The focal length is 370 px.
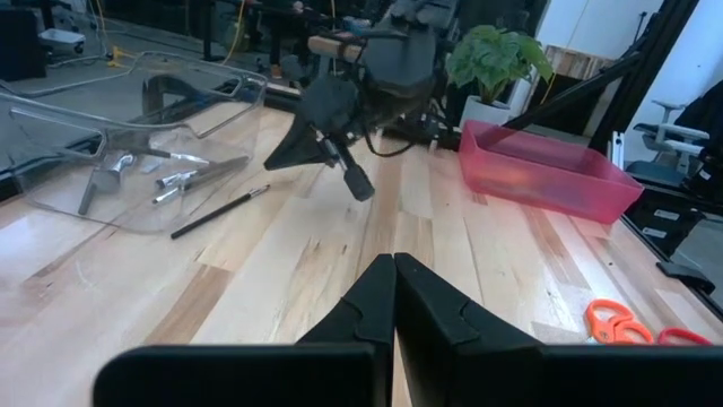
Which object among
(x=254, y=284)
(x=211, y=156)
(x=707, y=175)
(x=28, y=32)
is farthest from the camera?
(x=28, y=32)

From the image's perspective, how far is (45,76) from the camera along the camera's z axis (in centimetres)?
324.9

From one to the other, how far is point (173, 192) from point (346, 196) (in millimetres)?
208

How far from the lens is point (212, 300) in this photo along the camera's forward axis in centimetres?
29.4

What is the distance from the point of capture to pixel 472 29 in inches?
30.02

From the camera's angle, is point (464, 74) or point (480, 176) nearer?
point (480, 176)

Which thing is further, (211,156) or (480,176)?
(480,176)

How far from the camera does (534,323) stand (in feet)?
1.141

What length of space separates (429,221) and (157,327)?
32.9 cm

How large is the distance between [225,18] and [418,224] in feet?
14.558

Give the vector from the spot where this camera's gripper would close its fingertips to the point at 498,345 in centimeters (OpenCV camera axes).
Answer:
(1.1, 0.3, -5.3)

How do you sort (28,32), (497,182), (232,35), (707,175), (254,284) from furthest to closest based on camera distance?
(232,35)
(28,32)
(707,175)
(497,182)
(254,284)

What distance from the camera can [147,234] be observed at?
0.347 m

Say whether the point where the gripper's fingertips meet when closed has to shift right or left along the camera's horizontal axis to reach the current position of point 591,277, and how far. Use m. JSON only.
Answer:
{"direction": "right", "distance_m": 0.265}

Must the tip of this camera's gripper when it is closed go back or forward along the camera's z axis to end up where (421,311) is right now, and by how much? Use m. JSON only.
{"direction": "back", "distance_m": 0.036}

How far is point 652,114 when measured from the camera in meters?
3.550

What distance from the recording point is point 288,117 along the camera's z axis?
748 millimetres

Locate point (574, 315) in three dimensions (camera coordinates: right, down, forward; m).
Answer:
(0.214, 0.110, 0.370)

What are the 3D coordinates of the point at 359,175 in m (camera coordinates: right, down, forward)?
(-0.004, -0.034, 0.397)

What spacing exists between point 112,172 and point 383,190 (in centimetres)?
32.7

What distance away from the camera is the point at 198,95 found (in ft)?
2.124

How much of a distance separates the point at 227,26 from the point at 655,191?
4.404 meters

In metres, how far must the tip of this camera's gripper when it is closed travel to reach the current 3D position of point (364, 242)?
0.300

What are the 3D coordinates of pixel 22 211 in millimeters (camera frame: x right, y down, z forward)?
(-318, 4, 337)

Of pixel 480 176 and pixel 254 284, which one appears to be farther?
pixel 480 176

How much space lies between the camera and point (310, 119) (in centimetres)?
39.0

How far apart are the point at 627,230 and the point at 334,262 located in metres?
0.504
